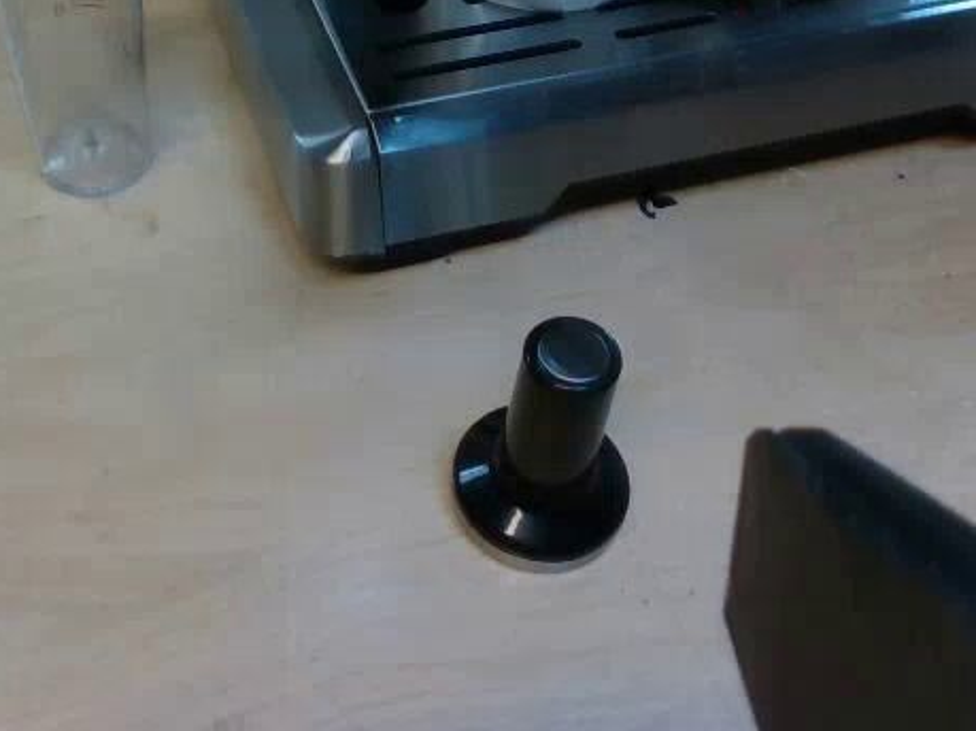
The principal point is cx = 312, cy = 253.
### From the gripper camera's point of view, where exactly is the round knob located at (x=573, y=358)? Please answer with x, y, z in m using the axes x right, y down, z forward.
[0.065, 0.026, 0.321]

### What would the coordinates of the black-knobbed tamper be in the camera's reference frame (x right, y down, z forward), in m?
[0.061, 0.059, 0.346]

